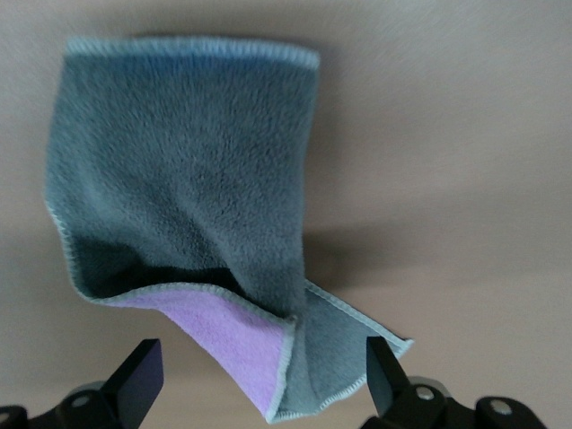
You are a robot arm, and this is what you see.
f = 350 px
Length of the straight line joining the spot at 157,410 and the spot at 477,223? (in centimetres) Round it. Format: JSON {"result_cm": 27}
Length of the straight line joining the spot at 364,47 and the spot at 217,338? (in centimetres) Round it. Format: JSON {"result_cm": 17}
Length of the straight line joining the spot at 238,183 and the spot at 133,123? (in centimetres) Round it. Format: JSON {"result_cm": 5}
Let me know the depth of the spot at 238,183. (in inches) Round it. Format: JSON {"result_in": 6}
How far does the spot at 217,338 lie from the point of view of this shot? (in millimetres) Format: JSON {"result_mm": 204}
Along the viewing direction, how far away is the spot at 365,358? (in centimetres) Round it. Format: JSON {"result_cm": 23}
